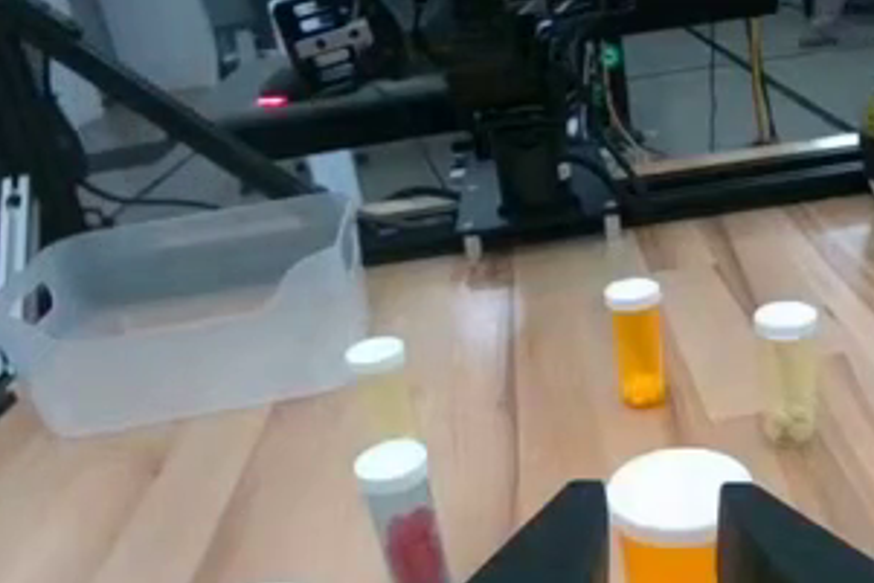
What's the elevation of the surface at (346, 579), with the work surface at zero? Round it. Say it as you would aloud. Zero inches
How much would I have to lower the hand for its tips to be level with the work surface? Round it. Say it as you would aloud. Seven inches
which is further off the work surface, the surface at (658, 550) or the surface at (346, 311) The surface at (658, 550)
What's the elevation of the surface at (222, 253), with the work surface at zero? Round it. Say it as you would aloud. Two inches
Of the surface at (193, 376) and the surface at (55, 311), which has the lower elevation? The surface at (193, 376)
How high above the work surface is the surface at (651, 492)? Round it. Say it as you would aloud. Three inches
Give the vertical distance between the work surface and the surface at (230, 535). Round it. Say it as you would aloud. Zero inches
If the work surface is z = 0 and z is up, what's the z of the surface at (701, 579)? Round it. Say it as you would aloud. Two inches
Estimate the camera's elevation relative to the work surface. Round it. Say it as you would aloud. Nine inches
